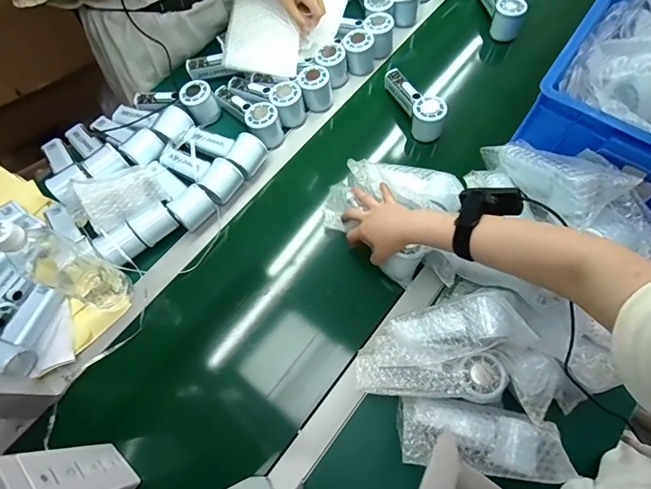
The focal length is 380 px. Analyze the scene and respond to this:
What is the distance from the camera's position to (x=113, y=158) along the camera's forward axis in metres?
0.65

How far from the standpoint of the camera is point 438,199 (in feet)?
1.89

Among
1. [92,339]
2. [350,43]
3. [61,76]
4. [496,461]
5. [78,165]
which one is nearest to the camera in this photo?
[496,461]

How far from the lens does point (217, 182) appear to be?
2.079 feet

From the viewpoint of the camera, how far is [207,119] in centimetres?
71.4

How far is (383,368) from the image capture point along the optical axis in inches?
18.79

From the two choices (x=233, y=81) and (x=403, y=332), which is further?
(x=233, y=81)

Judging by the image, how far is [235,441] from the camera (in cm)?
107.9

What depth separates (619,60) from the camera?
564 millimetres

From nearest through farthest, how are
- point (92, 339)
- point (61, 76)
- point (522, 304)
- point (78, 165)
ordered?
point (522, 304)
point (92, 339)
point (78, 165)
point (61, 76)

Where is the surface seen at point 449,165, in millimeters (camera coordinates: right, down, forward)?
(506, -321, 1529)

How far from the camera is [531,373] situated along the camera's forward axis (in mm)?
458

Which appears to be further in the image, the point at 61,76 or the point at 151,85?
the point at 61,76

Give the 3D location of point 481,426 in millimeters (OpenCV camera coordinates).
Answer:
(190, 221, 447)

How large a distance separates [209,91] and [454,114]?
100.0 centimetres

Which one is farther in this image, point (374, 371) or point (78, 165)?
point (78, 165)

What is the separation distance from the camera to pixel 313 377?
235.4 centimetres

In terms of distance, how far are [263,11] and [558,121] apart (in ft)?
1.76

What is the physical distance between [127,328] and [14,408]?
0.16 meters

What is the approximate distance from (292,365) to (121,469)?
2006mm

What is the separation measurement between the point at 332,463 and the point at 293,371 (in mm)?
1981

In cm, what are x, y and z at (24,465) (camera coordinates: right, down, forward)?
(-29.7, 21.9, 37.6)

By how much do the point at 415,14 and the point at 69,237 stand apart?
30.32 inches
